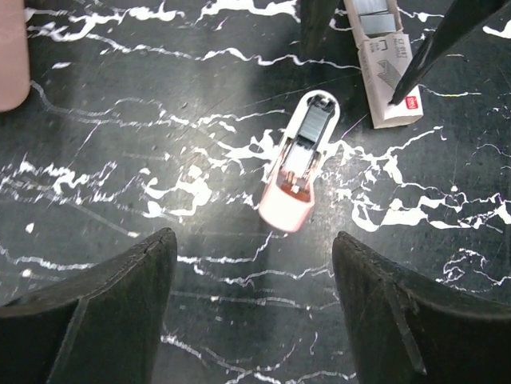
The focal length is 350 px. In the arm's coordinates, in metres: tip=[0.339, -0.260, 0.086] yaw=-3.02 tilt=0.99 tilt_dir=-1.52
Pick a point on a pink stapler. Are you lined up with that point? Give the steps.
Pink stapler: pixel (287, 203)
Going straight down, the gripper lands at: (243, 234)
Gap right in the image ≈ 0.015 m
Gap up in the image ≈ 0.014 m
Image right, in the arm's axes = (cos(yaw), sin(yaw)) = (cos(-3.02), sin(-3.02)) = (-0.993, -0.121)
Image up, in the arm's axes = (-sin(yaw), cos(yaw)) = (0.121, -0.993)
Move = gap right · image right + gap up · image up = 0.015 · (-0.993, -0.121) + 0.014 · (0.121, -0.993) = (-0.013, -0.016) m
New position = tip + move = (0.339, -0.260) + (-0.013, -0.016) = (0.326, -0.276) m
Length of the move = √((-0.013)² + (-0.016)²) = 0.021 m
Lined up (within 0.02 m)? 0.021 ≥ 0.02, so no
